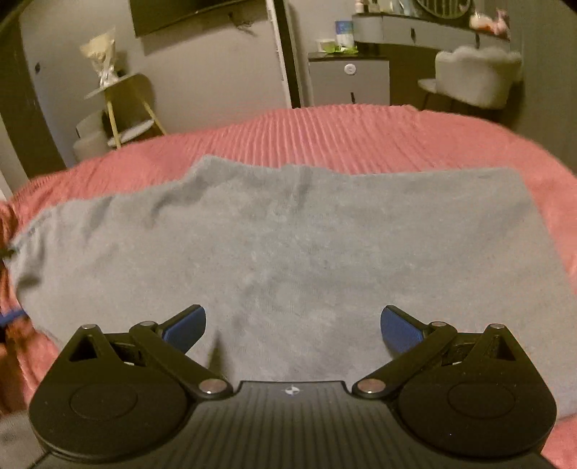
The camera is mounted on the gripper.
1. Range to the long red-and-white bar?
I can't see the long red-and-white bar here.
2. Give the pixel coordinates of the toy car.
I can't tell, because I don't see any toy car.
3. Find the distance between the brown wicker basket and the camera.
This photo doesn't show any brown wicker basket.
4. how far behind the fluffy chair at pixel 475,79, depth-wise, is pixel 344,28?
Roughly 35.2 centimetres
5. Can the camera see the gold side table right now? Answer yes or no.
Yes
